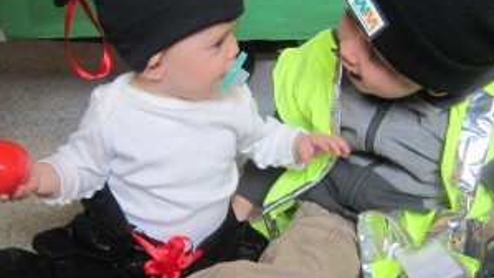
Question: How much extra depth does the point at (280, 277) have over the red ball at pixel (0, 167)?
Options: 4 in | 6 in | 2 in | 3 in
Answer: 6 in

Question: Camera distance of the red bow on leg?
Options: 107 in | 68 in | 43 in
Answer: 43 in

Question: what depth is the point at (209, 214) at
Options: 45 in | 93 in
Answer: 45 in

